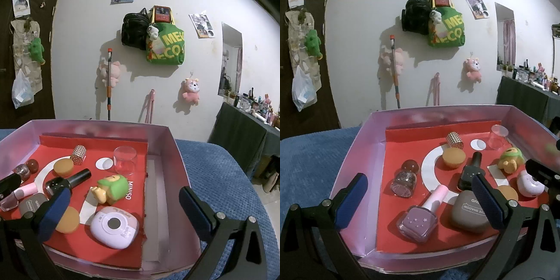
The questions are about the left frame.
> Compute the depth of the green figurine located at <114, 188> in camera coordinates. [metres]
From where the picture was taken, the green figurine located at <114, 188> is about 0.152 metres away.
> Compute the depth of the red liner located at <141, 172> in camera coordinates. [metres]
From where the picture was taken, the red liner located at <141, 172> is about 0.220 metres away.
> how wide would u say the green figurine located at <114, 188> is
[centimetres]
The breadth of the green figurine located at <114, 188> is about 3.2 centimetres.
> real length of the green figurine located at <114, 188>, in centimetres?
The longest side of the green figurine located at <114, 188> is approximately 4.6 centimetres.
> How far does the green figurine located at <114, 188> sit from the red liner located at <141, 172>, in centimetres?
A string stretched from the red liner located at <141, 172> to the green figurine located at <114, 188> would measure 8.0 centimetres.
